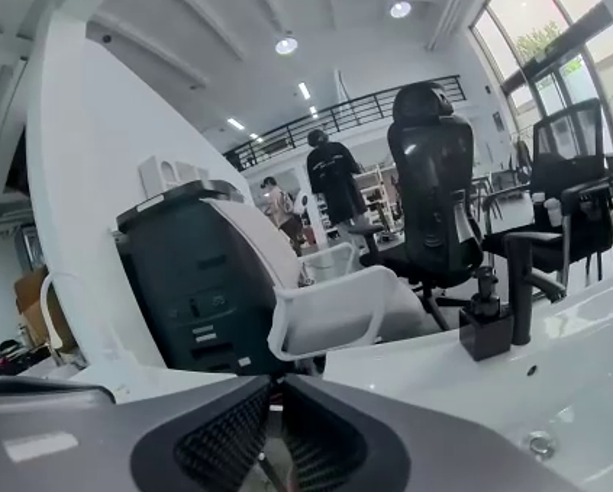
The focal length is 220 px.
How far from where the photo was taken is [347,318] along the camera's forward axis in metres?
0.60

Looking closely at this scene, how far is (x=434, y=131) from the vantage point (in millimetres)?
770

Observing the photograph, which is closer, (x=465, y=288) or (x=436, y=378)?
(x=436, y=378)

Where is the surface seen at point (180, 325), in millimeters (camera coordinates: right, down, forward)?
(-529, 334, 788)

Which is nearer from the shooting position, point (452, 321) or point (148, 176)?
point (452, 321)

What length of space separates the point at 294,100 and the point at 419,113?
5.61 m

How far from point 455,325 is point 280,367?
2.762ft

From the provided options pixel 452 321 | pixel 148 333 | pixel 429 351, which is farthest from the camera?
pixel 452 321

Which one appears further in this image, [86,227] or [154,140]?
[154,140]

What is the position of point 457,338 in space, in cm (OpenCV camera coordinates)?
(27.4, 15.7, 33.8)

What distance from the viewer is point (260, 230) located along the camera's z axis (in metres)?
0.73

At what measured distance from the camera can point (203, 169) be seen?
2827 mm

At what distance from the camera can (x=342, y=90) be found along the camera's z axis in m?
5.02

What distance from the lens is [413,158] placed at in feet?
2.56

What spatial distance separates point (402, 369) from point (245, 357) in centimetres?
70.6

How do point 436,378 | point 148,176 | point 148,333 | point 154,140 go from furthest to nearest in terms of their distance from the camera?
point 154,140 > point 148,176 > point 148,333 > point 436,378

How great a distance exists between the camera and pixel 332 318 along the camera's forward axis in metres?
0.61

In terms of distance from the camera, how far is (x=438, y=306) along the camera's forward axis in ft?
3.60

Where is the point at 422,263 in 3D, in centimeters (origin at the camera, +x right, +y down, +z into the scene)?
(48.0, 6.5, 86.8)

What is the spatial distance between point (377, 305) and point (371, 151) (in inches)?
218.39

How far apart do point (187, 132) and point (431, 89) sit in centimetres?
335.6

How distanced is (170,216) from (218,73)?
581.2 cm

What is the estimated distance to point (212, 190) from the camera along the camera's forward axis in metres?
0.79
